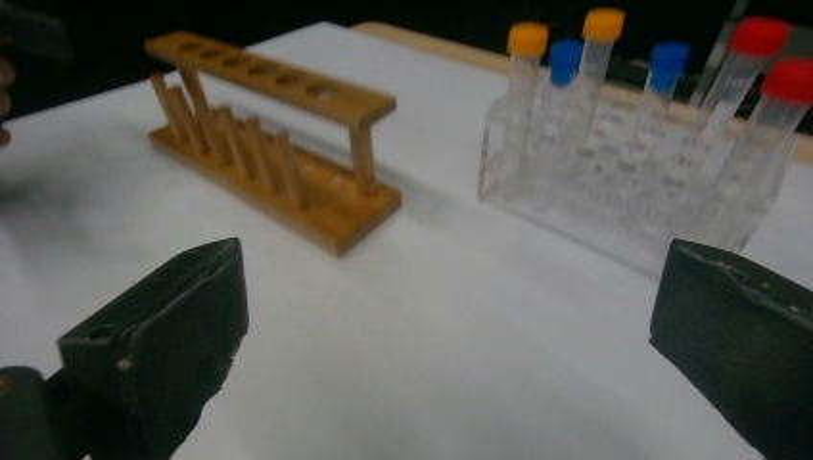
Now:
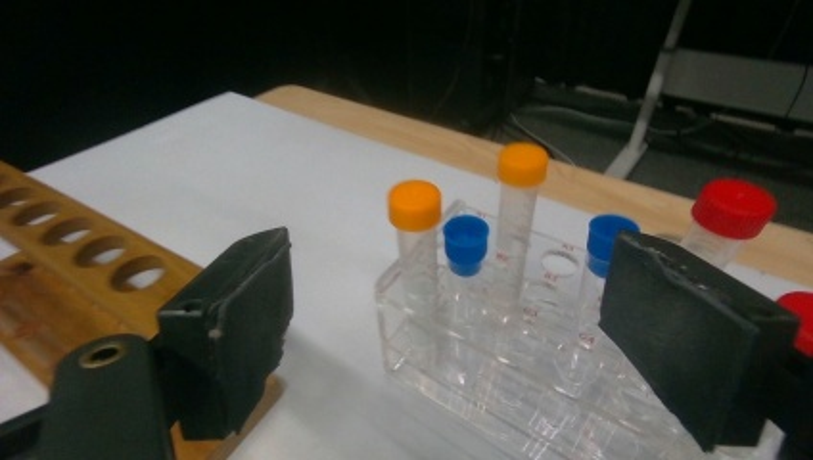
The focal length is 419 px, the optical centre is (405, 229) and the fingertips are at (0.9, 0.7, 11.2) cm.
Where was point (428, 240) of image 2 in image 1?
[534, 67]
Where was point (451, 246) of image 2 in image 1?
[555, 57]
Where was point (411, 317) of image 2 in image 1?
[510, 136]
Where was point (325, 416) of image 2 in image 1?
[434, 221]
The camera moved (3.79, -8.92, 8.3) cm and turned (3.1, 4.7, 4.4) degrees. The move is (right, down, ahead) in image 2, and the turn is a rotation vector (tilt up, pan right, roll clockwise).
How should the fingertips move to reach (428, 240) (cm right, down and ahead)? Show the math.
Same point in image 1: (534, 67)
Lens distortion: small
With the camera's turn undone = (534, 67) rotated by (-3.1, -4.7, -4.4) degrees = (484, 88)
Parallax in y = 88 - 240 = -152 px
Pixels from centre = 88 - 229 = -141 px
Depth = (focal length * move down - pixels from centre * move ahead) / parallax = (419 * (-8.92) - (-141) * 8.3) / (-152) = (-3737.48 - (-1170.3)) / (-152) = -2567.18 / (-152) = 16.9 cm
Right of the camera = (x - centre x) * depth / focal length = (428 - 405) * 16.9 / 419 = 0.9 cm
Down from the camera = (y - centre y) * depth / focal length = (240 - 229) * 16.9 / 419 = 0.4 cm
From the fingertips = (right, down, depth) - fingertips = (0.9, 0.4, 16.9) - (0.9, 0.7, 11.2) = (0.0, -0.3, 5.7) cm
If I closed now, would that point be between the fingertips? no
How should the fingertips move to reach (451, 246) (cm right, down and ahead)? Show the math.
Same point in image 1: (555, 57)
Lens distortion: small
With the camera's turn undone = (555, 57) rotated by (-3.1, -4.7, -4.4) degrees = (503, 78)
Parallax in y = 78 - 246 = -168 px
Pixels from centre = 78 - 229 = -151 px
Depth = (focal length * move down - pixels from centre * move ahead) / parallax = (419 * (-8.92) - (-151) * 8.3) / (-168) = (-3737.48 - (-1253.3)) / (-168) = -2484.18 / (-168) = 14.8 cm
Right of the camera = (x - centre x) * depth / focal length = (451 - 405) * 14.8 / 419 = 1.6 cm
Down from the camera = (y - centre y) * depth / focal length = (246 - 229) * 14.8 / 419 = 0.6 cm
From the fingertips = (right, down, depth) - fingertips = (1.6, 0.6, 14.8) - (0.9, 0.7, 11.2) = (0.7, -0.1, 3.6) cm
If I closed now, would that point be between the fingertips? no
